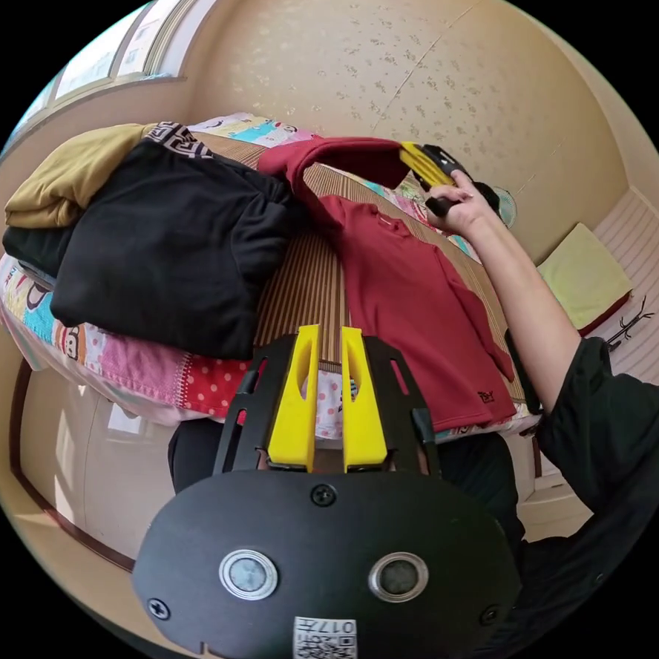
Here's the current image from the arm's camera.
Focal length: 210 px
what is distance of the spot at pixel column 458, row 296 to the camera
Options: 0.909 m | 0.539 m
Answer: 0.539 m
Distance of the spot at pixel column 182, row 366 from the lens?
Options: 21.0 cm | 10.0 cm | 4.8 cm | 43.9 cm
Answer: 21.0 cm
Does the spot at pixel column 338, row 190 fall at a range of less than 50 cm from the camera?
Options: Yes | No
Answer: No
